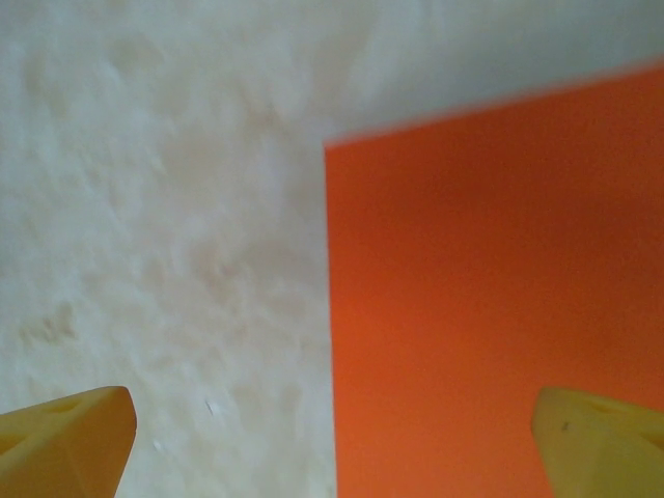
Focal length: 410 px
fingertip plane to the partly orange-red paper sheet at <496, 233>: 7.2 cm.
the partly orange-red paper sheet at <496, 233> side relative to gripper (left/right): Right.
